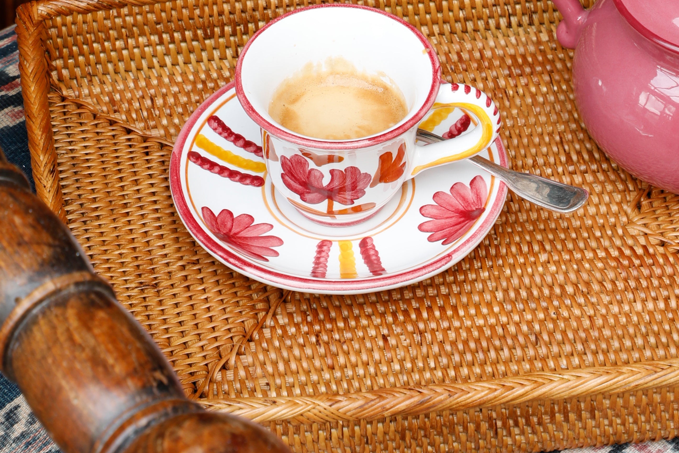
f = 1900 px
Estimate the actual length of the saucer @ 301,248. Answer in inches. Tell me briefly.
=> About 4.9 in.
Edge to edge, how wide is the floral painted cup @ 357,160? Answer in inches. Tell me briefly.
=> Around 3.5 in, I'd say.
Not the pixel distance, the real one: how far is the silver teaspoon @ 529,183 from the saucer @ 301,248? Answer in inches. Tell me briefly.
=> It's about 3.7 in.
